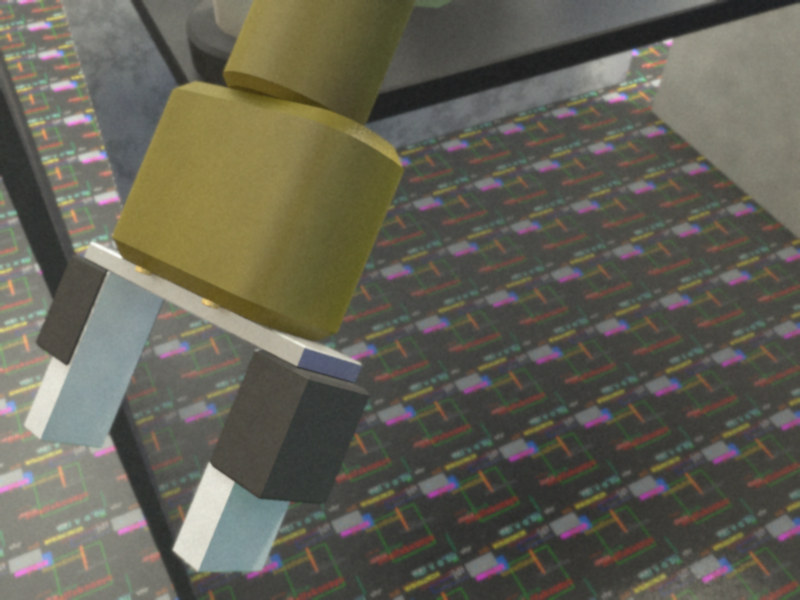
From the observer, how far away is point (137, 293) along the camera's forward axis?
10.91 inches

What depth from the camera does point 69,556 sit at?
1.344 metres

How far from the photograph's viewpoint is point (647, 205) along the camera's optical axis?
76.74 inches

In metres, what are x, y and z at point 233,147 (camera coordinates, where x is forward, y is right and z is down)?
(0.235, -0.047, -0.043)

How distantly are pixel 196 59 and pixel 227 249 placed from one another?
475mm

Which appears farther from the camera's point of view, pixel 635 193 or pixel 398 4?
pixel 635 193

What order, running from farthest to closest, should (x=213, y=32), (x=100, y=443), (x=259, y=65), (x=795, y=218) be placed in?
(x=795, y=218)
(x=213, y=32)
(x=100, y=443)
(x=259, y=65)

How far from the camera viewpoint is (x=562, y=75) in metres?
2.160

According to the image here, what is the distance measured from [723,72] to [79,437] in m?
1.946

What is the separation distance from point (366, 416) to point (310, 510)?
0.210m

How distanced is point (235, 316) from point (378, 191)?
0.052 meters

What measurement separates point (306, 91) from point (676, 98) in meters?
2.049

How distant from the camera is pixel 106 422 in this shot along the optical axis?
28.3cm

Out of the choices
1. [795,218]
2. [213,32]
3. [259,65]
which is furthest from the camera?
[795,218]

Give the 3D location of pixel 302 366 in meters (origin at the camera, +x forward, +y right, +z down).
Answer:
(0.213, -0.025, 0.017)

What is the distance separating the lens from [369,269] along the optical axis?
1.787 meters

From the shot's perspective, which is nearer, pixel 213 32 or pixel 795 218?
pixel 213 32

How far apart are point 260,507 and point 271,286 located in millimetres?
59

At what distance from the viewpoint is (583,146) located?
2.091 m

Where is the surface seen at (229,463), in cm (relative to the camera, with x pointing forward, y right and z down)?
(21.5, -4.4, 4.2)

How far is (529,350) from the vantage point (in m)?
1.652

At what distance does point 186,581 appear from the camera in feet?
3.419
